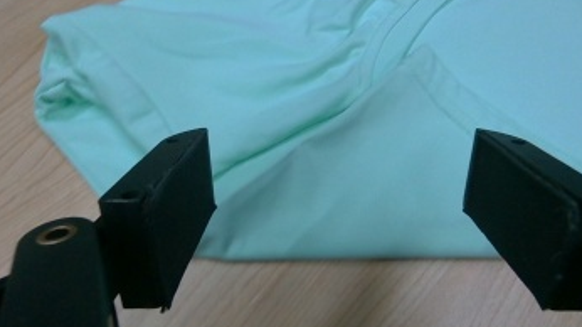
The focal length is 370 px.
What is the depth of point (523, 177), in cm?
7.9
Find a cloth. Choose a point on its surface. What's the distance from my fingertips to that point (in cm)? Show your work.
Where the fingertips would meet: at (342, 156), depth ≈ 11.2 cm
Cloth: at (283, 48), depth ≈ 18.7 cm
Forward = object depth - fingertip depth = 18.7 - 11.2 = 7.5 cm
Right of the fingertips ≈ -2.3 cm
Down from the fingertips ≈ -5.4 cm
Distance = √(forward² + right² + down²) = √(7.5² + (-2.3)² + (-5.4)²) = 9.5 cm
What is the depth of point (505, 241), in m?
0.09
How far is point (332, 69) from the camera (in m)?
0.18
